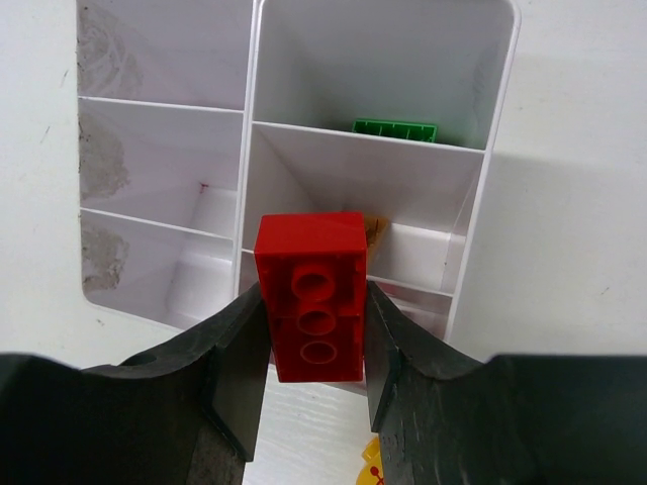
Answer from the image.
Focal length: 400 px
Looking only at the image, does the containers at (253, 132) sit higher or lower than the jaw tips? Higher
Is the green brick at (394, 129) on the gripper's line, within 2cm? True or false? False
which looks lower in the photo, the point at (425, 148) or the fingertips The fingertips
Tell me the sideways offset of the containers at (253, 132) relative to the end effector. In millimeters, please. Left: 27mm
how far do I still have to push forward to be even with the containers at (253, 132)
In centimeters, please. ~6cm
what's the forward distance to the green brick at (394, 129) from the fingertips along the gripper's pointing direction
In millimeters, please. ~109mm
